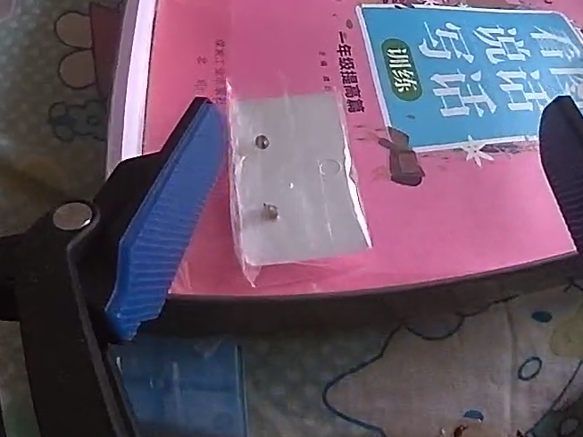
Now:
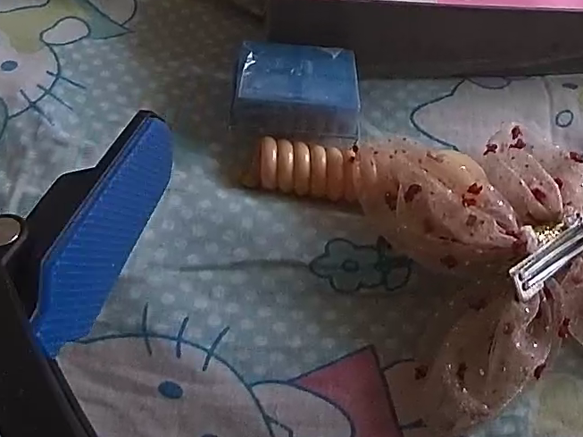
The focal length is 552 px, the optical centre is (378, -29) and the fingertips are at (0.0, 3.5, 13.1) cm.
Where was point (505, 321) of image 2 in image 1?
out of view
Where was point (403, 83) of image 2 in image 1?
[316, 343]
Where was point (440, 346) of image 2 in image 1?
out of view
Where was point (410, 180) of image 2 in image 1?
out of view
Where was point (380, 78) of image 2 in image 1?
[284, 338]
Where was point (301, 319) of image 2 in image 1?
out of view
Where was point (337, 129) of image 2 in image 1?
out of view
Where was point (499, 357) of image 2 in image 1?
out of view
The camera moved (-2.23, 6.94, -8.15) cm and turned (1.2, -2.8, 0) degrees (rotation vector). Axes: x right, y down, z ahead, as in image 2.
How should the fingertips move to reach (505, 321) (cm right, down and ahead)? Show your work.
Match in image 1: out of view, so can't triangulate
Depth: about 12.2 cm
Right of the camera: about 3.4 cm
Down from the camera: about 9.3 cm
From the fingertips = (right, down, depth) - fingertips = (3.4, 9.3, 12.2) - (0.0, 3.5, 13.1) = (3.4, 5.8, -0.9) cm
Between the fingers? no
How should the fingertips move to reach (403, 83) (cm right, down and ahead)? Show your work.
Match in image 1: (316, 343)
Lens distortion: too large to triangulate
Depth: about 21.6 cm
Right of the camera = (x - centre x) * depth / focal length = (403 - 378) * 21.6 / 552 = 1.0 cm
Down from the camera = (y - centre y) * depth / focal length = (83 - (-29)) * 21.6 / 552 = 4.4 cm
From the fingertips = (right, down, depth) - fingertips = (1.0, 4.4, 21.6) - (0.0, 3.5, 13.1) = (1.0, 0.9, 8.5) cm
Between the fingers? no
